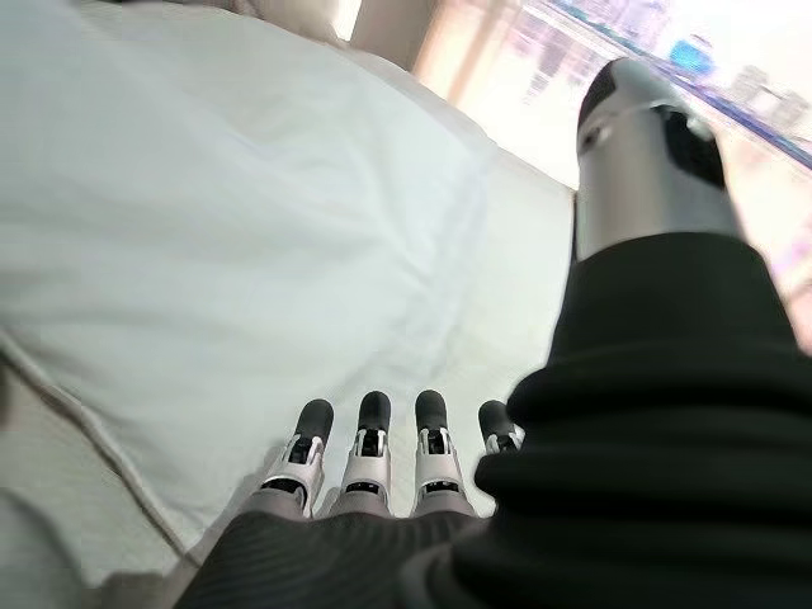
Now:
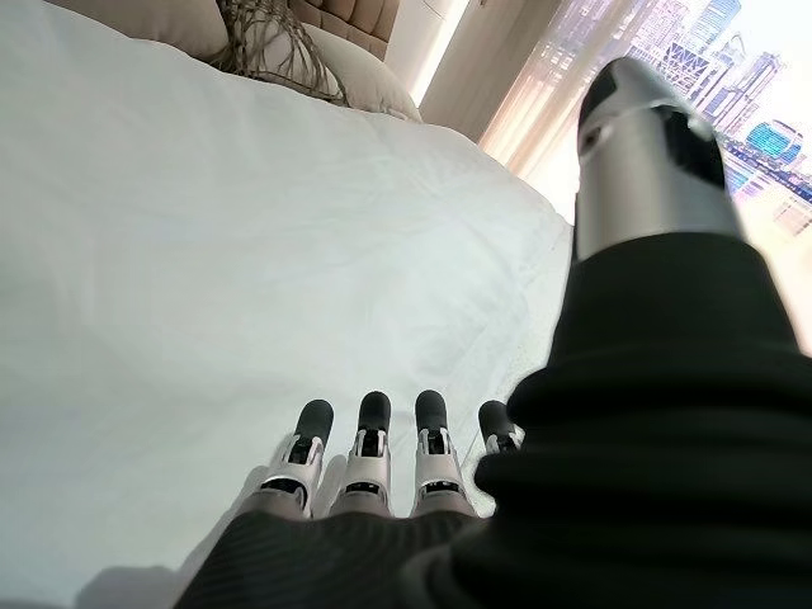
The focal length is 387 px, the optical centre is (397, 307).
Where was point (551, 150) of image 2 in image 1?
[484, 75]
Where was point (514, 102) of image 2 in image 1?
[446, 27]
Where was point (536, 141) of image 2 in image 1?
[471, 69]
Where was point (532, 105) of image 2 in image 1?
[464, 30]
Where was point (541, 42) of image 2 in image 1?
out of view
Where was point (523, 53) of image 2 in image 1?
out of view
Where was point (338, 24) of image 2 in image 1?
out of view
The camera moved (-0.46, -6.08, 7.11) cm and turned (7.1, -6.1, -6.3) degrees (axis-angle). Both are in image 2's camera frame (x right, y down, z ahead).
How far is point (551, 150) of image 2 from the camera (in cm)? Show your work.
Match in image 1: (484, 75)
Lens distortion: small
Corrected for the turn = (484, 75) rotated by (-7.1, 6.1, 6.3) degrees = (544, 142)
Shift in y = 142 - 150 = -8 px, too small to triangulate
Estimated depth: about 277.4 cm
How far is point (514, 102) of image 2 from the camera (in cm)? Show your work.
Match in image 1: (446, 27)
Lens distortion: small
Corrected for the turn = (446, 27) rotated by (-7.1, 6.1, 6.3) degrees = (510, 98)
Shift in x = 510 - 514 = -4 px, too small to triangulate
Estimated depth: about 272.3 cm
